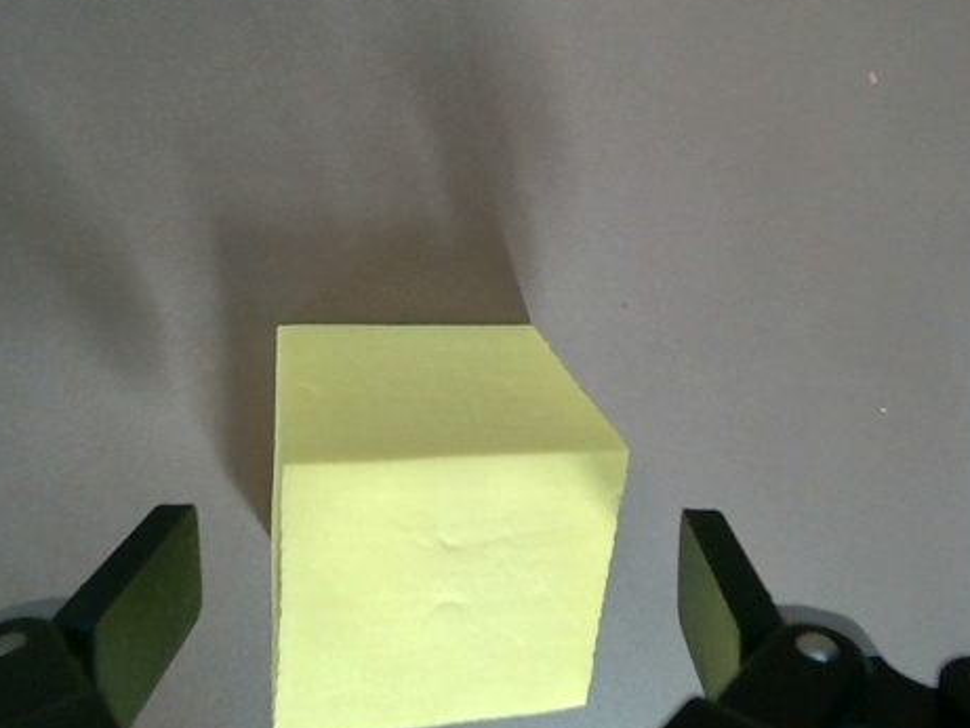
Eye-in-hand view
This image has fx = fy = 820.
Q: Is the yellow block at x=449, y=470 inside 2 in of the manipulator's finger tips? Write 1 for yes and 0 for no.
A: 1
